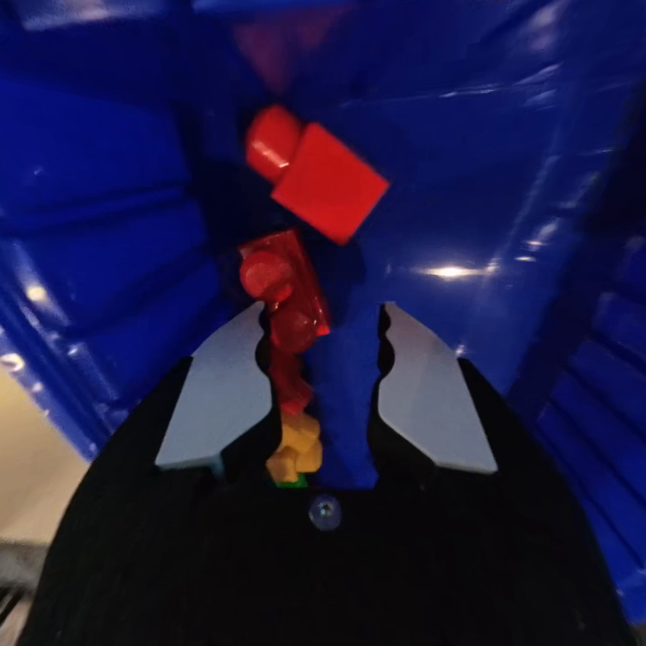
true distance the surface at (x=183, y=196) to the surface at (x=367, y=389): 6.9 in
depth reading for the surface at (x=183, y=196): 5.5 in
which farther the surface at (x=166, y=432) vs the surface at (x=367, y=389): the surface at (x=367, y=389)
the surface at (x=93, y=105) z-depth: 3.5 in
